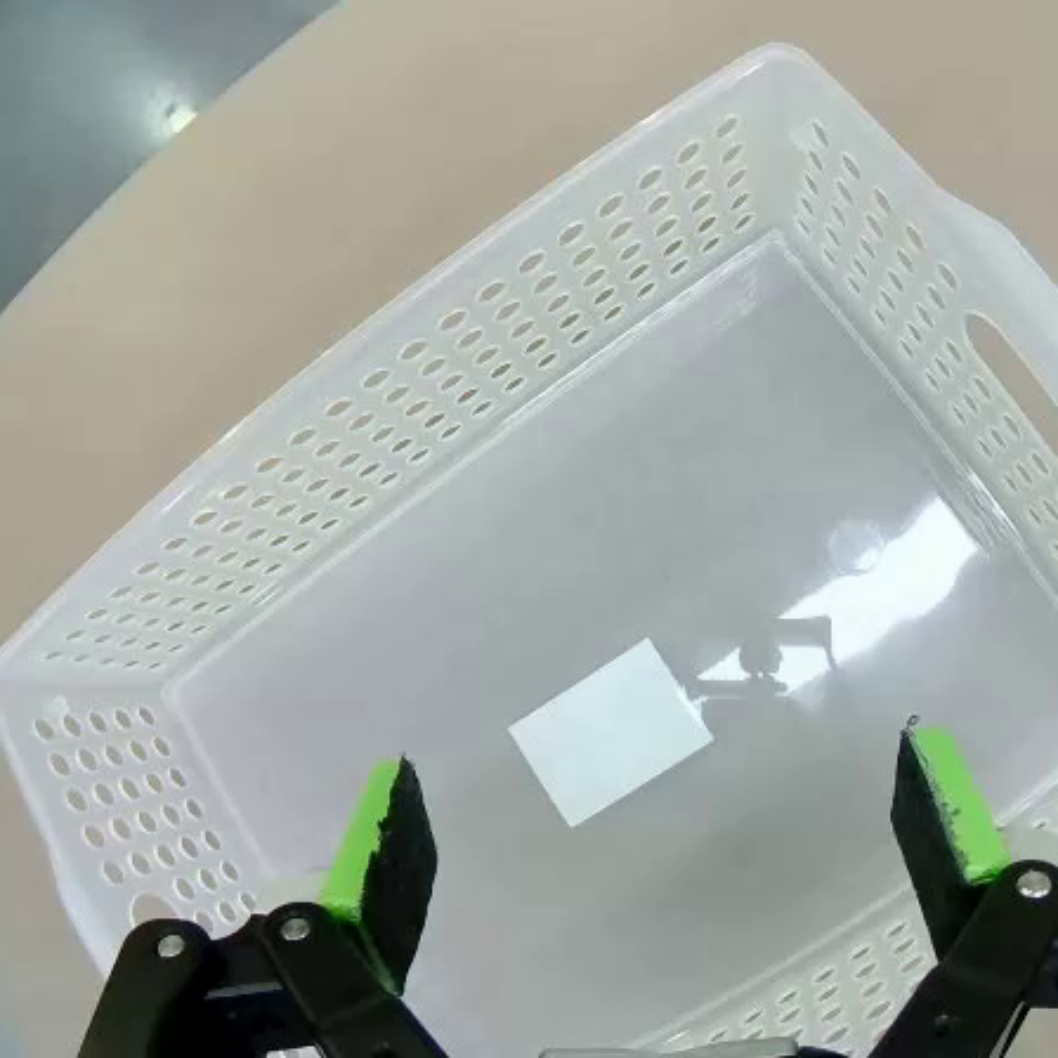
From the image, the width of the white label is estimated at 35 mm.
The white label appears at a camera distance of 243 mm.
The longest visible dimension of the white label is 51 mm.
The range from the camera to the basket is 221 mm.
